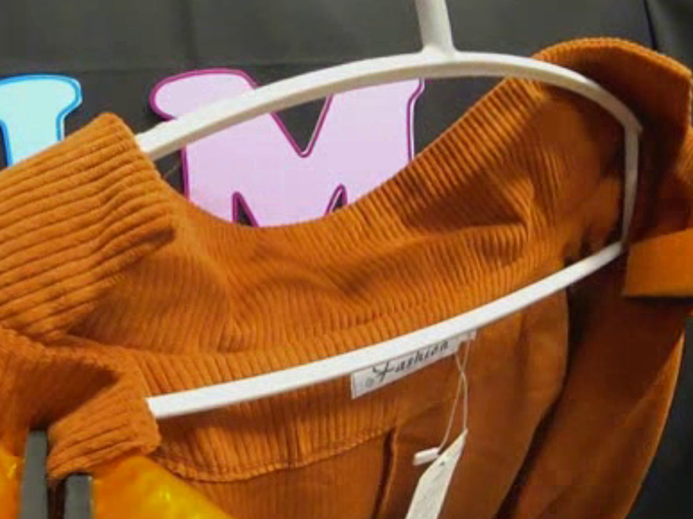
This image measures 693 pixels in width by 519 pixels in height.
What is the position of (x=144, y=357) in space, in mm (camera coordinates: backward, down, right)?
(-157, 33, -56)

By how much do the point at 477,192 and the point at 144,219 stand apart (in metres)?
0.130

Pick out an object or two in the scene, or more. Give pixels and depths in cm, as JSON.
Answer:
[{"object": "orange ribbed sweater", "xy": [342, 297], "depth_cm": 20.3}, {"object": "paper tag", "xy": [423, 494], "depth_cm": 23.6}]

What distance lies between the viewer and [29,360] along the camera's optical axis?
4.46 inches

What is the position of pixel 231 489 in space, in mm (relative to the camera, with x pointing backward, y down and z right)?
(-187, 92, -30)

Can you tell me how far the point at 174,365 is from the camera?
16.2 centimetres

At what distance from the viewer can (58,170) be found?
0.414 ft

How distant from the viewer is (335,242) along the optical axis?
21.0 centimetres

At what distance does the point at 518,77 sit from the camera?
19.5 centimetres

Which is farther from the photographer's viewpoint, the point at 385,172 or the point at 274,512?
the point at 385,172

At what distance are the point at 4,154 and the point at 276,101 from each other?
0.578 m

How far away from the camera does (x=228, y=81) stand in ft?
2.203

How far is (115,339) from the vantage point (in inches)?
5.99

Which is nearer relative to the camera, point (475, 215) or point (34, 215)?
point (34, 215)

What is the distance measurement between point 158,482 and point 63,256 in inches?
2.54

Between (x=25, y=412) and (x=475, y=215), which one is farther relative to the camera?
(x=475, y=215)

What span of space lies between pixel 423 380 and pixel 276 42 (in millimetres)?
610

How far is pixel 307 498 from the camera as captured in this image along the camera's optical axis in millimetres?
206
